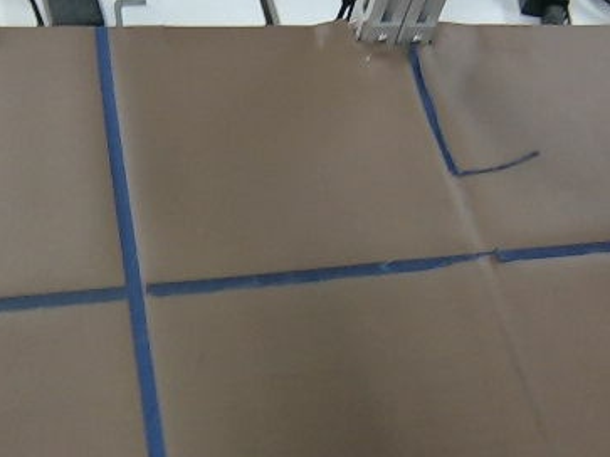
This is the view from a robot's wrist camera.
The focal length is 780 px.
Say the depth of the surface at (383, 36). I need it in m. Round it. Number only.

0.64

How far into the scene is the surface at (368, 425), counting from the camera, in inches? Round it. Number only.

18

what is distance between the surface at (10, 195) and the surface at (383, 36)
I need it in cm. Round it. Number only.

32

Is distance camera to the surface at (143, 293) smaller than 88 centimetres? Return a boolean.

true

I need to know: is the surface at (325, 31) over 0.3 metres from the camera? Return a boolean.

true

